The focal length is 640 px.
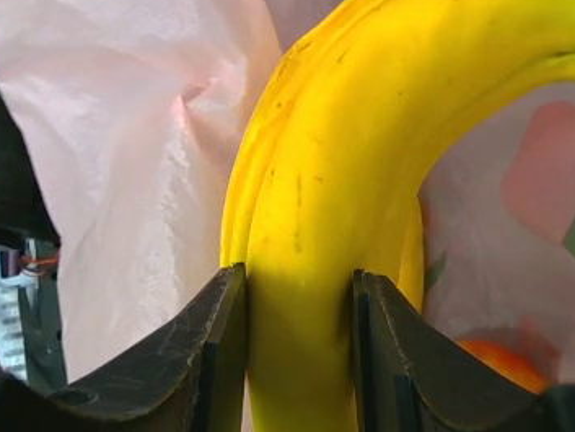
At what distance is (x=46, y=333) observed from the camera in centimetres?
44.0

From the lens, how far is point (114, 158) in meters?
0.196

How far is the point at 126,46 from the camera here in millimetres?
182

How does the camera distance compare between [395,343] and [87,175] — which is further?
[87,175]

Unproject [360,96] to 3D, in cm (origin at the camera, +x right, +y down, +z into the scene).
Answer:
(1.7, -2.7, 14.3)

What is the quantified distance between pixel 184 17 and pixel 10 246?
0.733 ft

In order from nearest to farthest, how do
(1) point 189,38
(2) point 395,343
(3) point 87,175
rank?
(2) point 395,343 → (1) point 189,38 → (3) point 87,175

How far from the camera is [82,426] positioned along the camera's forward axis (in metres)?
0.045

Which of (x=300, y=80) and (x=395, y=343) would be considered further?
(x=300, y=80)

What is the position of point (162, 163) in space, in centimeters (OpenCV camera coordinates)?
(-3.5, -1.5, 18.1)

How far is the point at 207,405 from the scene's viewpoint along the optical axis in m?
0.086

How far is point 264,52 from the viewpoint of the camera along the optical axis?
0.181m

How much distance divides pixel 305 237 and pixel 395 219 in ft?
0.099

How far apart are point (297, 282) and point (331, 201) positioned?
0.020 m

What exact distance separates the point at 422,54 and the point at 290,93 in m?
0.033

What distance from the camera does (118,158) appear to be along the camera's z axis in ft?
0.640

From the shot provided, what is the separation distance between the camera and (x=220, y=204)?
17.7 cm

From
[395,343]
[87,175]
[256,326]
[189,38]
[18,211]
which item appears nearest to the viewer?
[395,343]

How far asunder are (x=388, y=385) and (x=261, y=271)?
53 mm

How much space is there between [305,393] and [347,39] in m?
0.081

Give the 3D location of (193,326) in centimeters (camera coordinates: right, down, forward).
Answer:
(-1.5, 1.8, 10.5)

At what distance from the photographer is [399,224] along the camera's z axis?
6.40 inches

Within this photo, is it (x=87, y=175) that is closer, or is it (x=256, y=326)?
(x=256, y=326)
